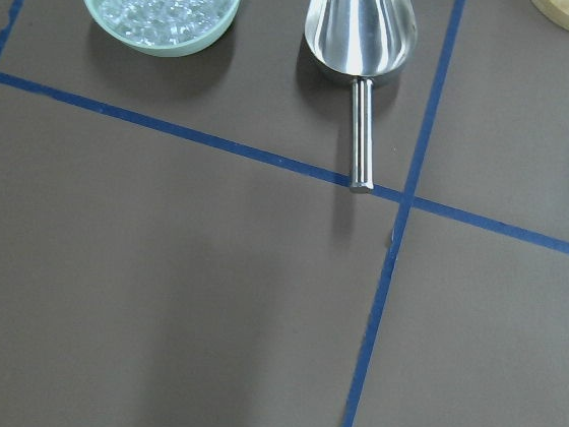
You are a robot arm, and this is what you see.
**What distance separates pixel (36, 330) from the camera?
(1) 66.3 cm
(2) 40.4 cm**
2

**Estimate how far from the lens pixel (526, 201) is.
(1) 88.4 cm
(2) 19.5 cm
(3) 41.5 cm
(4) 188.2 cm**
3

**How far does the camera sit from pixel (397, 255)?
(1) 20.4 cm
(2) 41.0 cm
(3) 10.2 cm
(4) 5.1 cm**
2

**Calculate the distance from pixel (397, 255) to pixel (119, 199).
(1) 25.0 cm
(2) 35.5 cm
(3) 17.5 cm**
1

